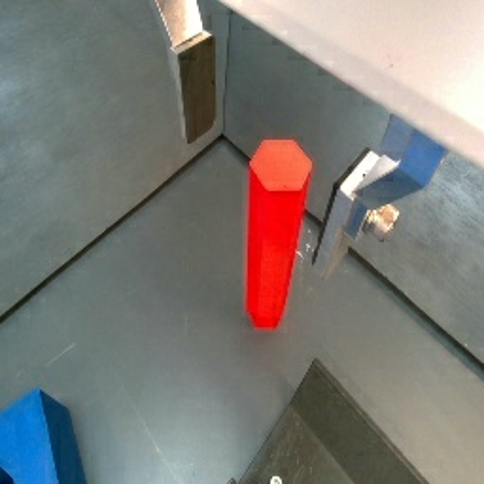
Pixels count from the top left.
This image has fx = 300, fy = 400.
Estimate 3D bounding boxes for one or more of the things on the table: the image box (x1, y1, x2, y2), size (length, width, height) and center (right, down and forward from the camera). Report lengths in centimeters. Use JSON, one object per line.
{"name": "red hexagonal prism", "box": [246, 140, 312, 329], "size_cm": [4.1, 3.8, 15.1], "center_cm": [2.4, 1.0, 25.1]}

